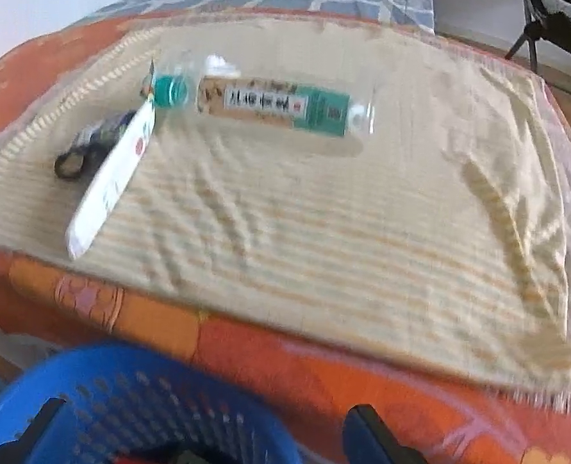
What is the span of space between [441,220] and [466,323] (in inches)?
3.00

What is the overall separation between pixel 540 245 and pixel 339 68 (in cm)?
28.2

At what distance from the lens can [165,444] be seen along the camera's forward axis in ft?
1.222

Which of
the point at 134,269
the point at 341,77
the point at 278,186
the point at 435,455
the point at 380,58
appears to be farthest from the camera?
the point at 380,58

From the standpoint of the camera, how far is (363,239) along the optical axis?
246 millimetres

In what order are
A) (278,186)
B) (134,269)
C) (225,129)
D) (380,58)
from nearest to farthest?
(134,269) < (278,186) < (225,129) < (380,58)

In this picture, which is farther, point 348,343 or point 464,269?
point 464,269

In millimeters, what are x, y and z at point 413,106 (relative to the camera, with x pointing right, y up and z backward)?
(128, 125, -363)

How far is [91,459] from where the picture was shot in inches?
12.33

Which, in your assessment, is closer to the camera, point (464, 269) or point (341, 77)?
point (464, 269)

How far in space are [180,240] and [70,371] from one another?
0.134 meters

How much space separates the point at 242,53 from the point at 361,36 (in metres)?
0.173

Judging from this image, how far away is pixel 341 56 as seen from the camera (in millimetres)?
444

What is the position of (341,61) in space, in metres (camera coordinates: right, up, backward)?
(0.073, 0.200, -0.432)

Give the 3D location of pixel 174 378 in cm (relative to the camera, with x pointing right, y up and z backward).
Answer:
(-8.2, -11.0, -27.3)

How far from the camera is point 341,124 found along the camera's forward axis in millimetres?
274

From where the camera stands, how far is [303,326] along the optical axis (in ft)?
0.677

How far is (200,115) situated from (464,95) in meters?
0.284

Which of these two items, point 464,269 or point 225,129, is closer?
point 464,269

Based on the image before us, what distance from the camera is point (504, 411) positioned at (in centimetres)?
17.8

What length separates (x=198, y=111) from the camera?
30.8cm

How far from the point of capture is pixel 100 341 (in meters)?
0.257

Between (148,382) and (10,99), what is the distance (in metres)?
0.516
